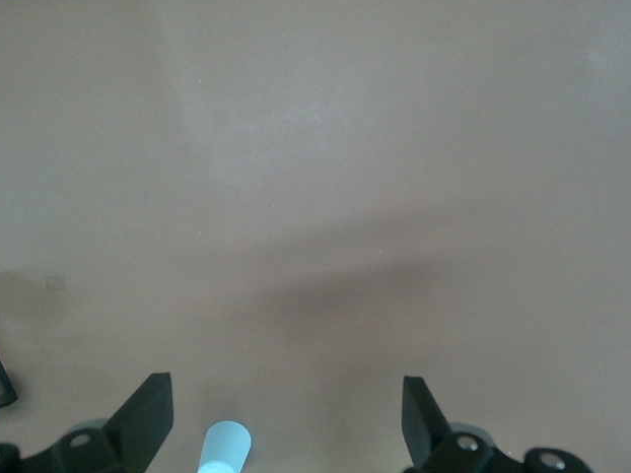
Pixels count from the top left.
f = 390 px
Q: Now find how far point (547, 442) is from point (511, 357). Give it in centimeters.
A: 17
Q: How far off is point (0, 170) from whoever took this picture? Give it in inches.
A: 22
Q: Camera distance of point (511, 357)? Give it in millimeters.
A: 617
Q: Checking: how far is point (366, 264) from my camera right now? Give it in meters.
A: 0.59
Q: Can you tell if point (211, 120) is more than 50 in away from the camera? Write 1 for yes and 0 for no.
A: 0
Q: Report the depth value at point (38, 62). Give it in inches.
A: 21
